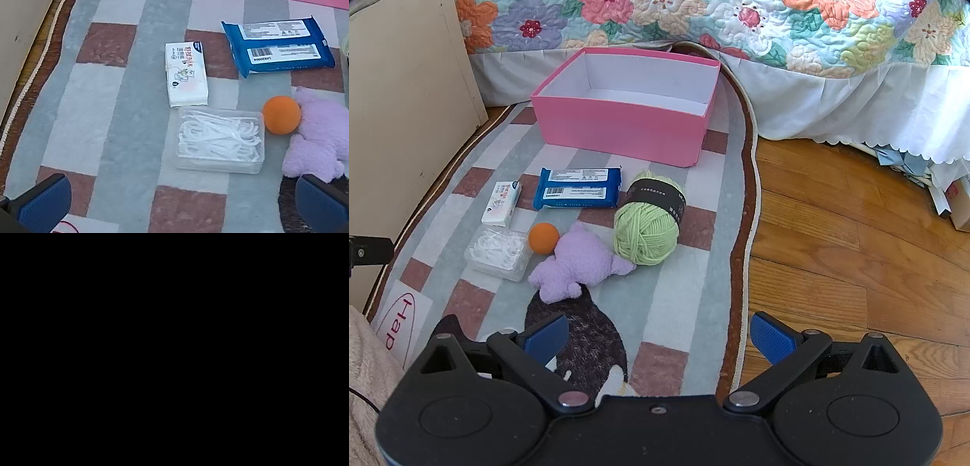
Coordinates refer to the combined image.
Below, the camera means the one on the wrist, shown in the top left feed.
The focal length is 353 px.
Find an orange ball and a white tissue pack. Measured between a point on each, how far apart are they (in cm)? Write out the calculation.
Orange ball: at (281, 113), depth ≈ 35.7 cm
White tissue pack: at (186, 73), depth ≈ 38.8 cm
Difference across the image ≈ 10.7 cm
Depth difference = 38.8 - 35.7 = 3.1 cm
Distance = √(difference across the image² + depth difference²) = √(10.7² + 3.1²) = 11.1 cm
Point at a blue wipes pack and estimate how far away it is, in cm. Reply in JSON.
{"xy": [278, 47], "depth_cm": 40.1}
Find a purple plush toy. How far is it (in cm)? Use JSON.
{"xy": [323, 137], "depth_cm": 34.4}
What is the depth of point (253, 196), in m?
0.336
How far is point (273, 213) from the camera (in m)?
0.327
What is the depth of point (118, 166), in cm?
35.7
